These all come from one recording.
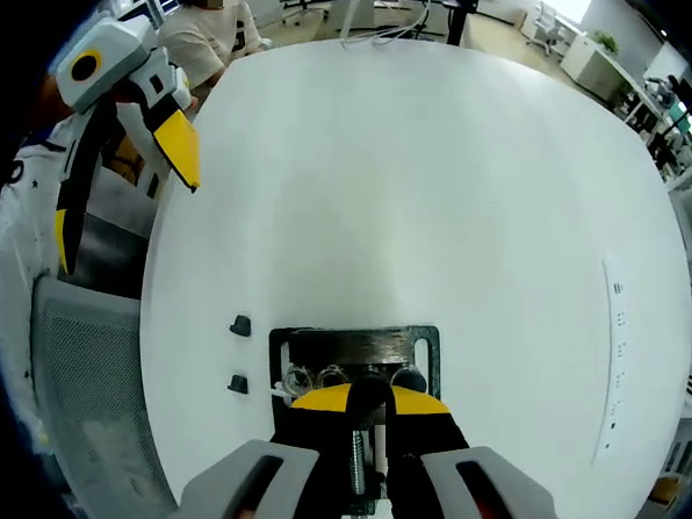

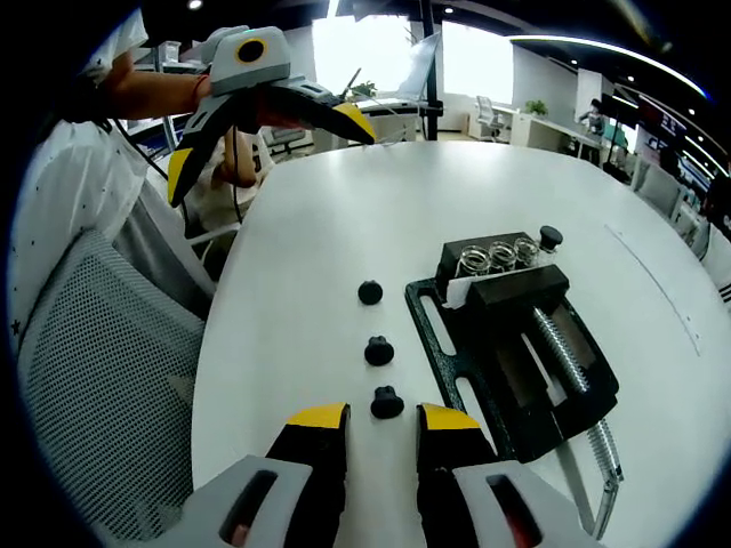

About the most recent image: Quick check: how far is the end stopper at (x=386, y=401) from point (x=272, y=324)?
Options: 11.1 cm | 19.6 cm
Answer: 11.1 cm
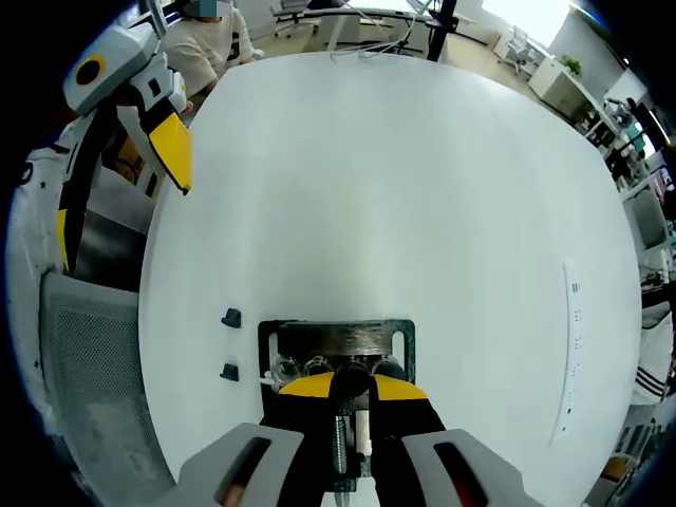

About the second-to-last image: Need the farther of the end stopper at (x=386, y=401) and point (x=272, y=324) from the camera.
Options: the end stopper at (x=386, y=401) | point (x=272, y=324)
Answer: point (x=272, y=324)
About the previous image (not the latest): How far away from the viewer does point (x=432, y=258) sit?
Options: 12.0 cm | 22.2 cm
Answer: 22.2 cm
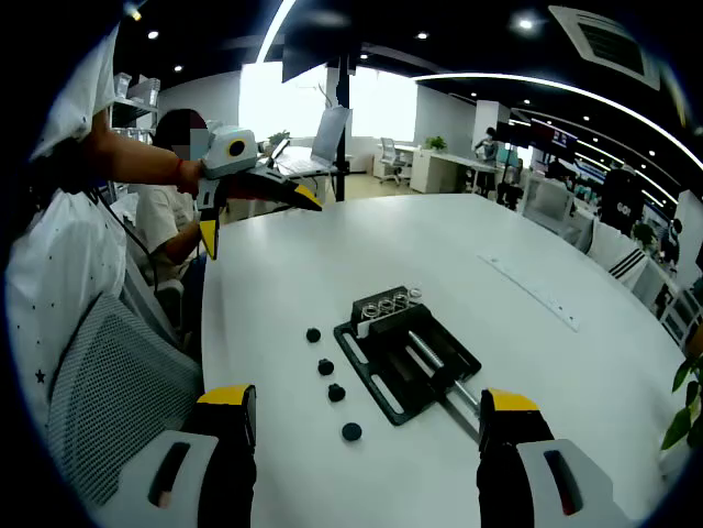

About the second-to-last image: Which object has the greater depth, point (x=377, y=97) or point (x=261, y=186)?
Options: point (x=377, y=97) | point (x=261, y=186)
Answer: point (x=377, y=97)
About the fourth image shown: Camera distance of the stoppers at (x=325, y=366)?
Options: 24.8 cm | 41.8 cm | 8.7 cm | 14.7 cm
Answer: 24.8 cm
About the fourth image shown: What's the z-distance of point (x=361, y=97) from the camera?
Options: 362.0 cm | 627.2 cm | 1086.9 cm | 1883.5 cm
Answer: 362.0 cm
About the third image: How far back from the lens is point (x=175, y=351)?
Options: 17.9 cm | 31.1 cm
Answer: 17.9 cm
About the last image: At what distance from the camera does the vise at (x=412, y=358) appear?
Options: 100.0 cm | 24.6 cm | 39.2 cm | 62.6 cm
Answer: 24.6 cm
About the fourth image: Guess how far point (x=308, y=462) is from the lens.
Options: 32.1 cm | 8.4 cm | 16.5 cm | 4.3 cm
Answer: 16.5 cm
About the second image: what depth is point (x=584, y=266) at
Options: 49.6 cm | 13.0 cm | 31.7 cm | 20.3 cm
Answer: 20.3 cm
